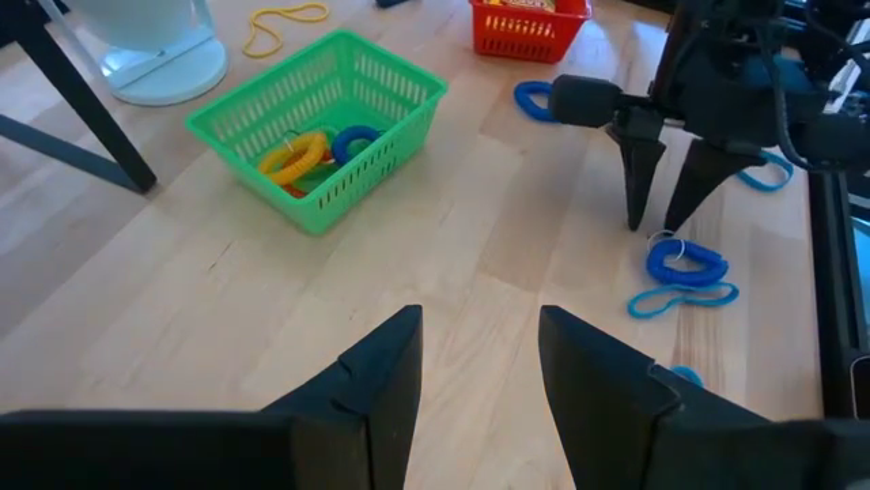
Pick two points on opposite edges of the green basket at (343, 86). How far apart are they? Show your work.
Real size ≈ 11.4 cm
Opposite edges: (277, 65), (386, 174)
Size in pixels = √((386 - 277)² + (174 - 65)²) = 154 px
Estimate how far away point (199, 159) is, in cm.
34.4
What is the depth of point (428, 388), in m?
0.26
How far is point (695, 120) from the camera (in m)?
0.26
